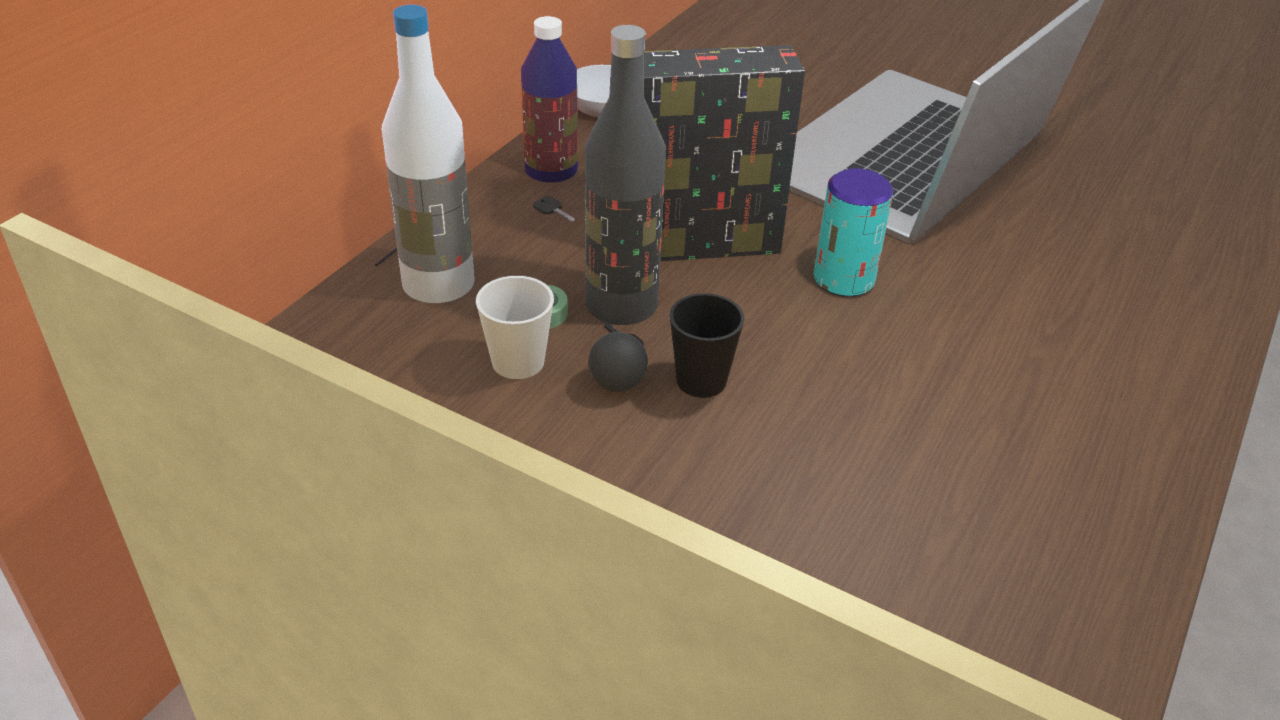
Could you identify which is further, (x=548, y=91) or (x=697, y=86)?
(x=548, y=91)

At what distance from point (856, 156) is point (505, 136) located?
0.763m

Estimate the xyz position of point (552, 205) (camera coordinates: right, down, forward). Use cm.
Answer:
(-10.1, -17.8, 135.3)

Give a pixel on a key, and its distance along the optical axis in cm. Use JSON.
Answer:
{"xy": [551, 207], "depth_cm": 135.0}

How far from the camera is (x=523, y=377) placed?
1133 millimetres

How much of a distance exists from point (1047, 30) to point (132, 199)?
1039 mm

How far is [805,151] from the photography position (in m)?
1.443

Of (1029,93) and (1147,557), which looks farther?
(1029,93)

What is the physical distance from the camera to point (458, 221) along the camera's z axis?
116.9 centimetres

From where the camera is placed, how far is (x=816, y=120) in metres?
1.501

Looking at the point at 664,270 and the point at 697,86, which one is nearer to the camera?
the point at 697,86

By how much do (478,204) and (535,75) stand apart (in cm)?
16.1

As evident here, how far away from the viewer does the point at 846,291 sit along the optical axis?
1.236 meters

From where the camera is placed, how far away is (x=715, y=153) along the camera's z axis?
3.945 feet

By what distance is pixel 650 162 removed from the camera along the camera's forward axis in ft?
3.554

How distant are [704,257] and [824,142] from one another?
0.282 metres

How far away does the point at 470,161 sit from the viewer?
1938mm

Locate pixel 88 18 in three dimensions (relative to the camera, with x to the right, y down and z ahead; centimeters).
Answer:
(-57.3, -35.5, 122.1)
